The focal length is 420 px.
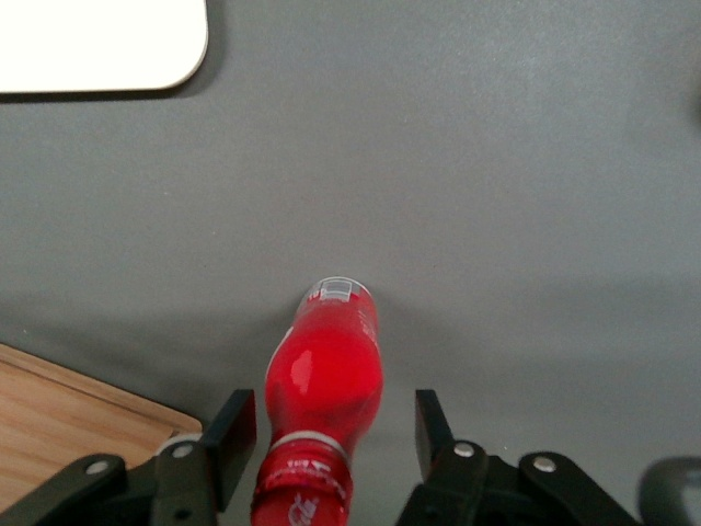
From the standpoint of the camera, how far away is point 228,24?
0.834 feet

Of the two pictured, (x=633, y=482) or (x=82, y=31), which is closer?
(x=82, y=31)

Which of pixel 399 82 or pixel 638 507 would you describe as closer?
pixel 399 82

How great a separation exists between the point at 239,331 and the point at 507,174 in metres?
0.21

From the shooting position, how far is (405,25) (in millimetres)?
257

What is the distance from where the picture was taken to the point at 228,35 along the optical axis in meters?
0.26

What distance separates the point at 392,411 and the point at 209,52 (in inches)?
10.53

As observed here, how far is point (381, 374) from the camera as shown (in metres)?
0.17

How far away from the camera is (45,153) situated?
0.27 meters

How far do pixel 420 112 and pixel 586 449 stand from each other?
27.4 cm

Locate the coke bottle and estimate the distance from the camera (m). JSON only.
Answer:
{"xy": [325, 377], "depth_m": 0.151}

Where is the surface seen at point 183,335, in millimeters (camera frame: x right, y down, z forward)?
(-119, 50, 290)

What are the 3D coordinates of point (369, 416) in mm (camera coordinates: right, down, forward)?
(5, 57, 156)

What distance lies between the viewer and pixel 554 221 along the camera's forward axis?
281 mm

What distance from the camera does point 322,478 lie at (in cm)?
11.4

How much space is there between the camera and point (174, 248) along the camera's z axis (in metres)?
0.28

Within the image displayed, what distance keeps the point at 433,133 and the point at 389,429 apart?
20.8 centimetres
